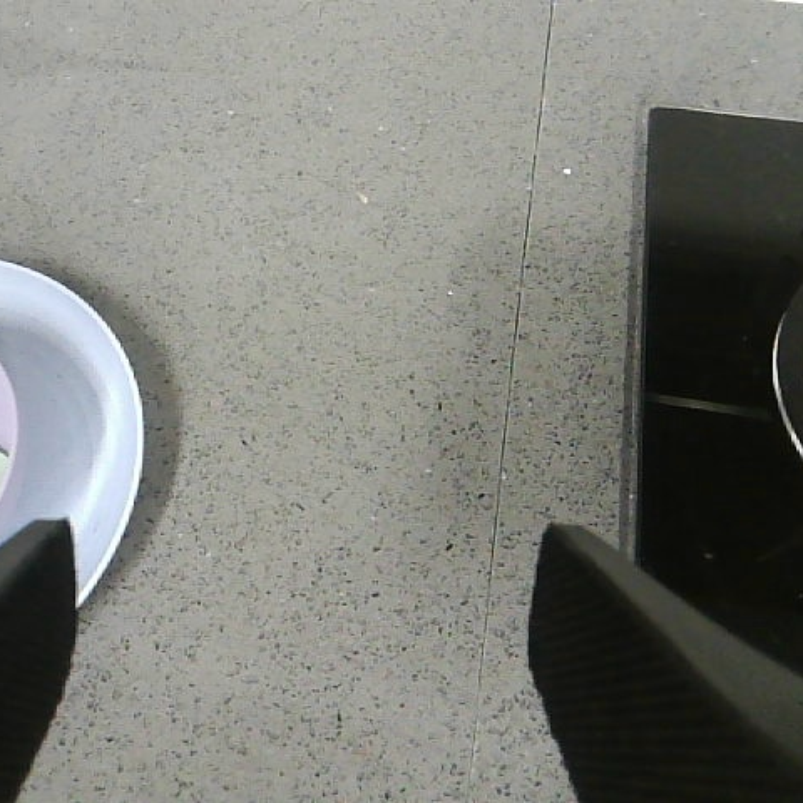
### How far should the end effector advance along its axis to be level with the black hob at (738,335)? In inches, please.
11.3 inches or so.

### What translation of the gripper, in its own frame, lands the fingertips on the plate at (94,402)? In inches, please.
You'd move 4.0 inches left, 3.3 inches down and 10.5 inches forward.

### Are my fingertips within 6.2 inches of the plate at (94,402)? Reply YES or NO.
NO

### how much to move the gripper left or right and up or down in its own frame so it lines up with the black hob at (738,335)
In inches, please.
It's 8.4 inches right and 2.3 inches down.

